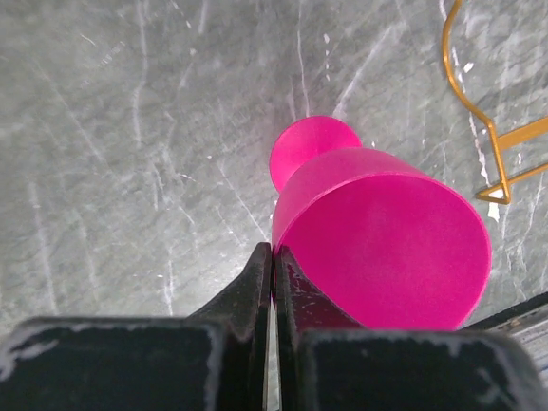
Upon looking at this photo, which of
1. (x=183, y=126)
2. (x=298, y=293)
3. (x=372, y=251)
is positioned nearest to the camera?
(x=298, y=293)

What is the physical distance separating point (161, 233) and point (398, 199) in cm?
21.9

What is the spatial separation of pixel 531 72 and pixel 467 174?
10.4 cm

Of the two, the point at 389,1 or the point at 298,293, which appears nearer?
the point at 298,293

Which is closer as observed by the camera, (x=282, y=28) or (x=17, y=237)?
(x=282, y=28)

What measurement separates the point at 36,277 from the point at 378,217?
304 millimetres

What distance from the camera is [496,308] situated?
38.9 centimetres

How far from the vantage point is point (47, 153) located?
30.3 centimetres

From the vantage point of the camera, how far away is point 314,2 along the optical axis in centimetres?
29.4

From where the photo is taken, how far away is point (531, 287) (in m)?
0.39

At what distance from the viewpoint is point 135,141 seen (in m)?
0.31

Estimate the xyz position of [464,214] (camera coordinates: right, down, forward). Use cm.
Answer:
(7.4, 0.3, 14.3)

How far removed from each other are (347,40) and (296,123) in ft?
0.30

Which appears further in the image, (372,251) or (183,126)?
(183,126)

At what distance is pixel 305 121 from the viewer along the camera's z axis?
275 mm

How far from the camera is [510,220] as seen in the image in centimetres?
36.3

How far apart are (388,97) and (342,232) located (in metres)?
0.17

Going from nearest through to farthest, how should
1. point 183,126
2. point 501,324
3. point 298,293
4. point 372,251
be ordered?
point 298,293 → point 372,251 → point 183,126 → point 501,324

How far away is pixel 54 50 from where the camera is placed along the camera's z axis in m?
0.28

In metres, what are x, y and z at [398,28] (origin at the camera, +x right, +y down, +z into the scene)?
(0.104, -0.147, 0.305)

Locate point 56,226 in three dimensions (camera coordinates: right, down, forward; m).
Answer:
(-0.187, 0.018, 0.320)

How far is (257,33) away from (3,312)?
332 millimetres

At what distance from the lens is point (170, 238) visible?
0.33m
